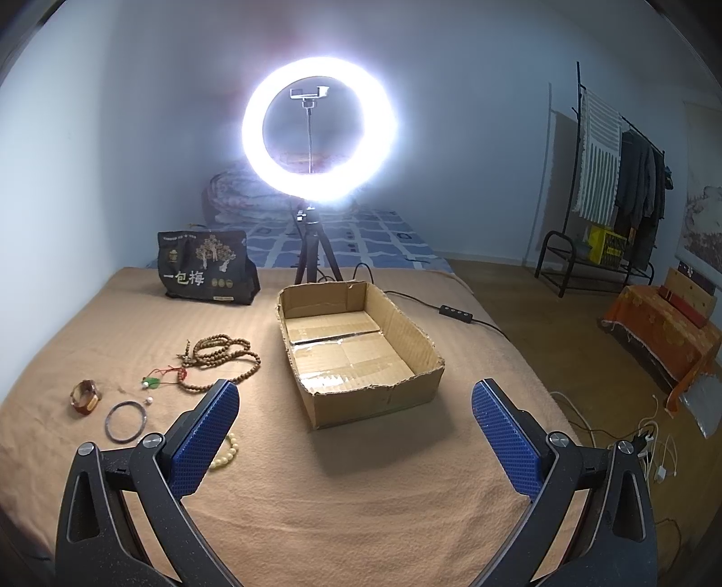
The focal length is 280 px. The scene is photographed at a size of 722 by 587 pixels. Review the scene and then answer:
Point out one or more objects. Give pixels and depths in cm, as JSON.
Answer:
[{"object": "tan blanket", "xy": [361, 497], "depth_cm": 22.2}]

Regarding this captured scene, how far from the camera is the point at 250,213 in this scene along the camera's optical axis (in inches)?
46.66

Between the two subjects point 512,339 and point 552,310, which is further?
point 552,310

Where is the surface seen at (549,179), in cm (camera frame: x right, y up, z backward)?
(150.9, 93.8, -162.3)

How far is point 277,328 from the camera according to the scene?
0.471 metres

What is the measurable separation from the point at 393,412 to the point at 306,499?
151 millimetres

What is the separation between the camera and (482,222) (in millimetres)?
1804

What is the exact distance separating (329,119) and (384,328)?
0.369 m

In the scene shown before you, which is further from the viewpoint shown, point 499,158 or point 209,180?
point 499,158

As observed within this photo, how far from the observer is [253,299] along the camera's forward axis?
55.5 cm

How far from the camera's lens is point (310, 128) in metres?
0.407

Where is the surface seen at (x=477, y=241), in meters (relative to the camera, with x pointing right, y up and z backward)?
(0.892, 0.430, -1.869)

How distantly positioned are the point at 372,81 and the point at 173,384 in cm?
55.5

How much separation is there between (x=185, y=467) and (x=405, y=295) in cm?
57.8

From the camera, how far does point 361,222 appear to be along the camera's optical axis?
1311mm

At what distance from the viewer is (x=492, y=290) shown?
1488 mm

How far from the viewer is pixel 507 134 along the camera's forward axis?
1.479 metres
